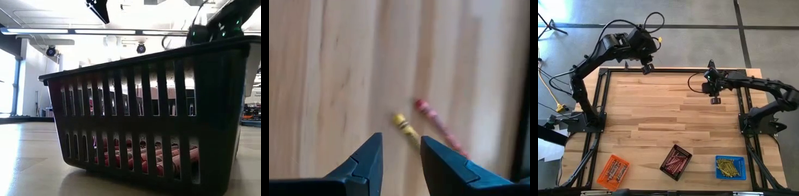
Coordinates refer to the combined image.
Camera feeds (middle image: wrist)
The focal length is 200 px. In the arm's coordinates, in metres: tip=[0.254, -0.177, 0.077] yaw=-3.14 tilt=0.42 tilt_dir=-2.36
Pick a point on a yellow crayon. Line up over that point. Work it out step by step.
Yellow crayon: at (402, 126)
Going straight down, the gripper lands at: (371, 122)
Offset right in the picture ~ 0.032 m
Offset up in the picture ~ -0.005 m
Picture right, in the arm's axes = (cos(yaw), sin(yaw)) = (cos(-3.14), sin(-3.14)) = (-1.000, -0.002)
Picture up, in the arm's axes = (-sin(yaw), cos(yaw)) = (0.002, -1.000)
Move = offset right * picture right + offset up * picture up = 0.032 * (-1.000, -0.002) + (-0.005) * (0.002, -1.000) = (-0.032, 0.005) m
New position = tip + move = (0.254, -0.177) + (-0.032, 0.005) = (0.222, -0.172) m
Length of the move = sqrt((-0.032)**2 + 0.005**2) = 0.032 m
Lined up to begin with (within 0.02 m)? 0.032 >= 0.02, so no
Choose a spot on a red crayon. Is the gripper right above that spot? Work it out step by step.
Red crayon: at (439, 128)
Going straight down, the gripper lands at: (371, 122)
Offset right in the picture ~ 0.075 m
Offset up in the picture ~ -0.008 m
Picture right, in the arm's axes = (cos(yaw), sin(yaw)) = (cos(-3.14), sin(-3.14)) = (-1.000, -0.002)
Picture up, in the arm's axes = (-sin(yaw), cos(yaw)) = (0.002, -1.000)
Move = offset right * picture right + offset up * picture up = 0.075 * (-1.000, -0.002) + (-0.008) * (0.002, -1.000) = (-0.075, 0.008) m
New position = tip + move = (0.254, -0.177) + (-0.075, 0.008) = (0.179, -0.169) m
Length of the move = sqrt((-0.075)**2 + 0.008**2) = 0.075 m
Lined up (within 0.02 m)? 0.075 >= 0.02, so no
